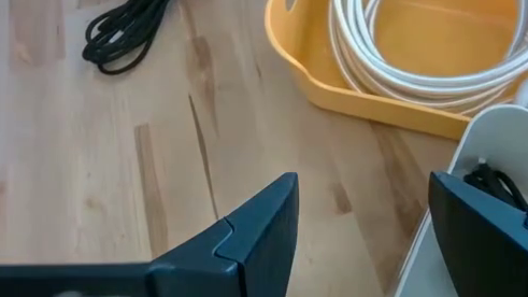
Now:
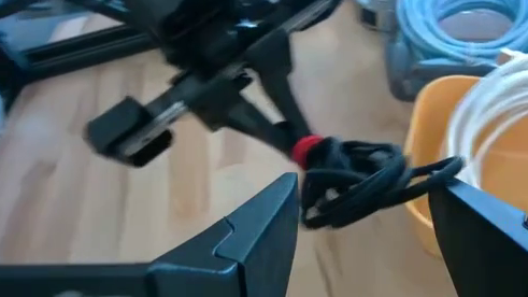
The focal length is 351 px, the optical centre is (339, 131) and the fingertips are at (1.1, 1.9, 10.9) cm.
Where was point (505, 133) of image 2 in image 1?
out of view
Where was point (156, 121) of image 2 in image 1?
out of view
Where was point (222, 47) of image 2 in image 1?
out of view
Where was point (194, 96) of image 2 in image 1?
out of view
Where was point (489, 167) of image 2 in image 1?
[385, 18]
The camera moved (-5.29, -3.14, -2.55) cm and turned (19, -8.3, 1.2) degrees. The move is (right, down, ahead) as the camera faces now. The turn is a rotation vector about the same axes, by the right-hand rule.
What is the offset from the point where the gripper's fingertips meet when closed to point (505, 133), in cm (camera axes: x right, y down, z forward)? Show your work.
Same point in image 1: out of view, so can't triangulate
Depth ≈ 31.0 cm
Right of the camera = (x − centre x) × depth / focal length = (505 − 339) × 31.0 / 351 = 14.7 cm
Down from the camera = (y − centre y) × depth / focal length = (133 − 131) × 31.0 / 351 = 0.2 cm
Offset = (right, down, depth) − fingertips = (14.7, 0.2, 31.0) − (1.1, 1.9, 10.9) = (13.6, -1.7, 20.1) cm
Between the fingers? no
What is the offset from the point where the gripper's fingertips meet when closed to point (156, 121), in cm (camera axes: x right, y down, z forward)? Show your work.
Same point in image 1: out of view, so can't triangulate
Depth ≈ 21.3 cm
Right of the camera = (x − centre x) × depth / focal length = (156 − 339) × 21.3 / 351 = -11.1 cm
Down from the camera = (y − centre y) × depth / focal length = (121 − 131) × 21.3 / 351 = -0.6 cm
Offset = (right, down, depth) − fingertips = (-11.1, -0.6, 21.3) − (1.1, 1.9, 10.9) = (-12.2, -2.5, 10.4) cm
Between the fingers? no
